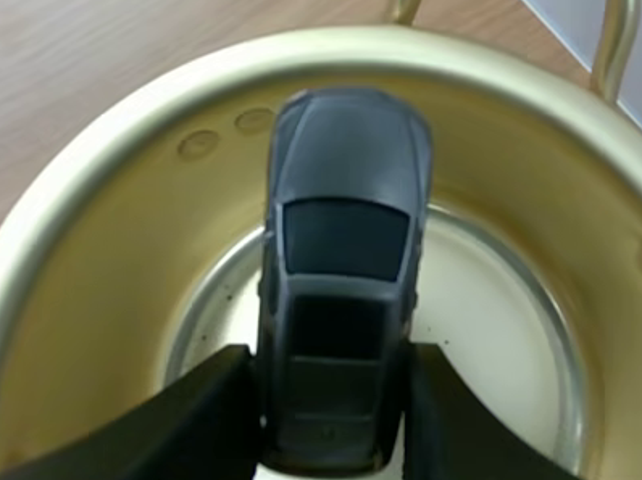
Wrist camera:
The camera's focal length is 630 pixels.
how far away is the spot at pixel (94, 23) from the spot at pixel (13, 442)
[centimeters] Format: JSON

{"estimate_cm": 15.6}

the depth at the spot at pixel (70, 28)? [centimeters] Format: JSON

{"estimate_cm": 23.5}

What depth would a depth sensor at the camera report for the pot at (641, 231)? [centimeters] Format: JSON

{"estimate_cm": 12.7}

What depth would a depth sensor at the camera report for the spot at pixel (592, 417)? [centimeters] Format: JSON

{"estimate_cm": 17.3}

Tell me the distance from the camera to the spot at pixel (273, 247). [centimeters] Format: JSON

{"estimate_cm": 9.7}

Tell me the distance from the camera to the spot at pixel (231, 84). [centimeters] Format: JSON

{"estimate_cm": 13.7}

Depth ordering question: the spot at pixel (13, 442) in front of the spot at pixel (458, 475) relative to the camera? Format: JSON

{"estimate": false}

Could you check if the spot at pixel (94, 23) is closer to the camera than 32 centimetres? Format: JSON

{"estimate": true}

